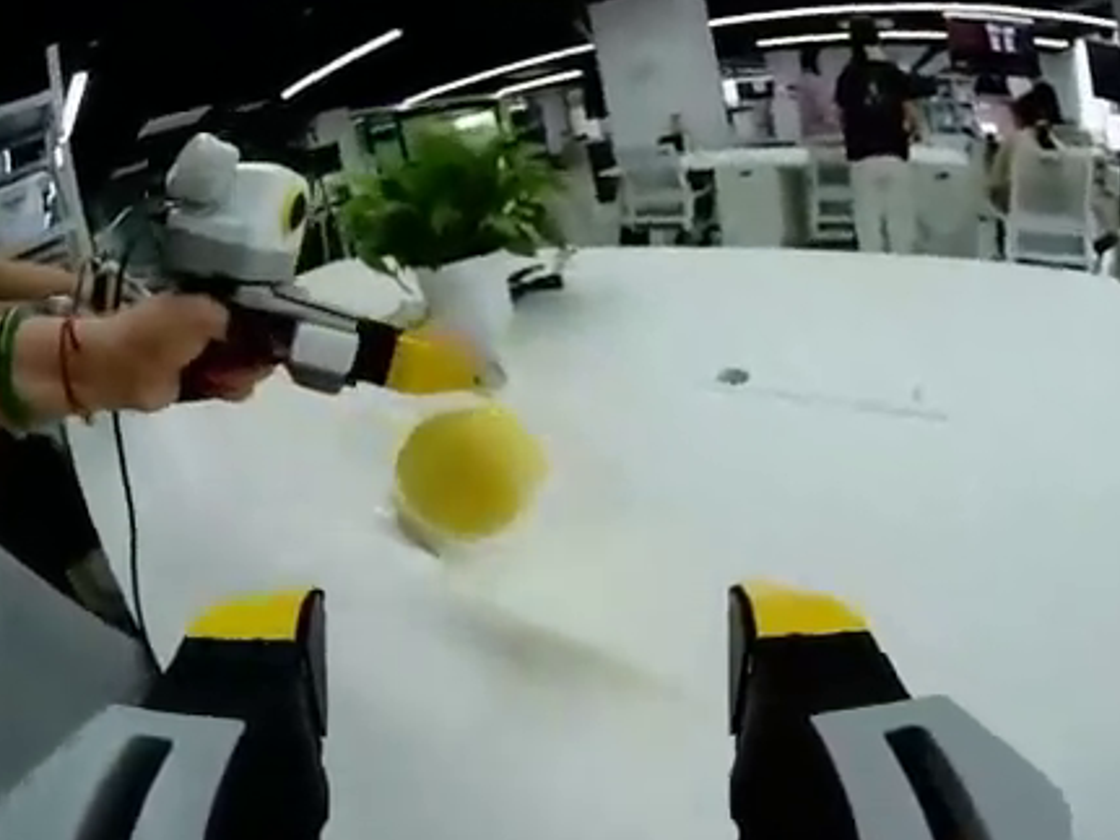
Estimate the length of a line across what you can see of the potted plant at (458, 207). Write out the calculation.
Physical size ≈ 25.9 cm
Edges: (416, 274), (504, 136)
Size in the image = √((504 - 416)² + (274 - 136)²) = 164 px
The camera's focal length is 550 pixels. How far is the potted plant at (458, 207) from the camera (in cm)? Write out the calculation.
Depth = focal length · physical size / size in the image = 550 · 25.9 / 164 = 86.9 cm
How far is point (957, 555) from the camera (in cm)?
28.1
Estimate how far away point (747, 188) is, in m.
2.984
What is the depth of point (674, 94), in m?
5.158
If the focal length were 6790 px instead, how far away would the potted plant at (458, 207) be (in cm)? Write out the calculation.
Depth = focal length · physical size / size in the image = 6790 · 25.9 / 164 = 1072.3 cm
